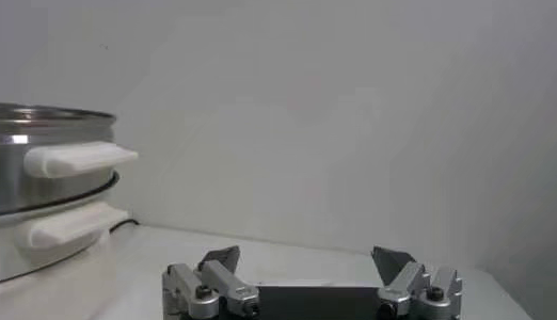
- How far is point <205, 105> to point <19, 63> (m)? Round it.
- roughly 0.39 metres
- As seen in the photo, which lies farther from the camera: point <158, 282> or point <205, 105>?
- point <205, 105>
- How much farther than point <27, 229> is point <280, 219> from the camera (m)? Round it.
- roughly 0.35 metres
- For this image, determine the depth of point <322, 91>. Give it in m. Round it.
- roughly 0.58 metres
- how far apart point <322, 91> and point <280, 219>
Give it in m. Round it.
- roughly 0.24 metres
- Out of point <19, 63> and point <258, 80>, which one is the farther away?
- point <19, 63>
